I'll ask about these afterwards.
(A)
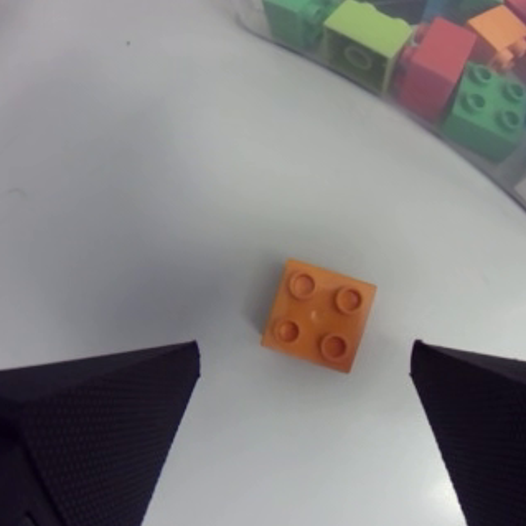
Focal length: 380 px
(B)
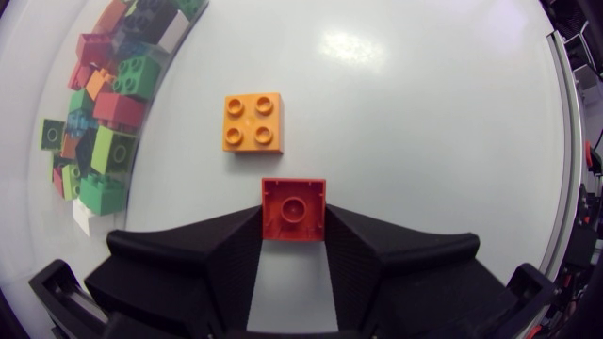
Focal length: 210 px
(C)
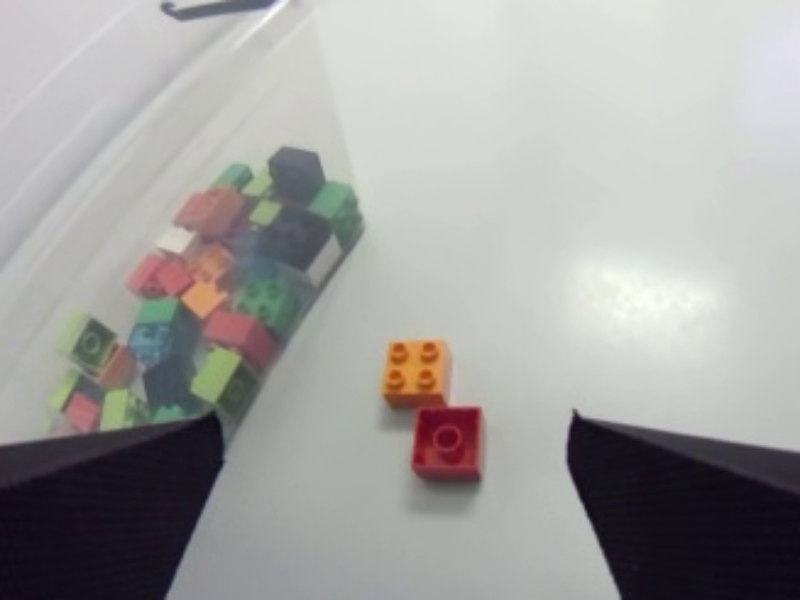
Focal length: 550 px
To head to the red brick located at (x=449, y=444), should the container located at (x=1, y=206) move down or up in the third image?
Down
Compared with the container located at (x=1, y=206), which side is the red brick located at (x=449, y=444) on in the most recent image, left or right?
Right
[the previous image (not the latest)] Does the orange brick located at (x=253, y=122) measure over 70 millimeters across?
No
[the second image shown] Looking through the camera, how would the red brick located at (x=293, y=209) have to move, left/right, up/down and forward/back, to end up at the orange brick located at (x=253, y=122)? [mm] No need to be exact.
21 millimeters left, 45 millimeters up, 5 millimeters forward
